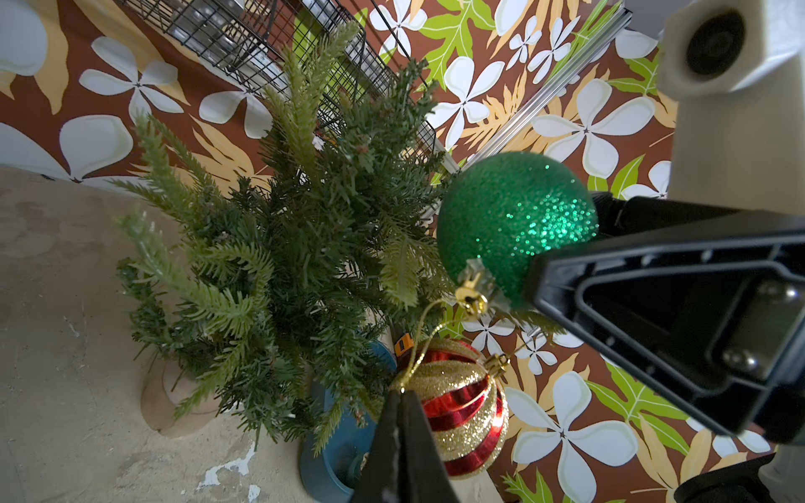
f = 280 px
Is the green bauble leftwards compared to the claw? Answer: no
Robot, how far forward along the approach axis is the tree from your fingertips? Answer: about 9.1 cm
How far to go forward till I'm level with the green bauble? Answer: about 2.2 cm
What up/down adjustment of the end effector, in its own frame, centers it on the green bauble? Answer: up 5.9 cm
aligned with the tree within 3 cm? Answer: no
